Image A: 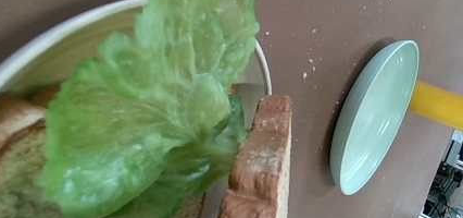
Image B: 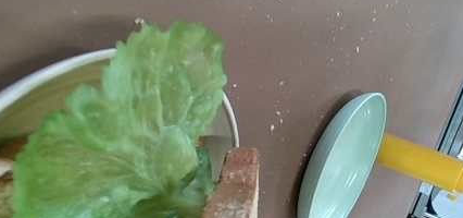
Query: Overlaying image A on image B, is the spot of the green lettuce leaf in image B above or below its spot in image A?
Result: Below
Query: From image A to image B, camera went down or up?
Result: Up
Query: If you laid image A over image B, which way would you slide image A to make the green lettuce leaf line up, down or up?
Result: Down
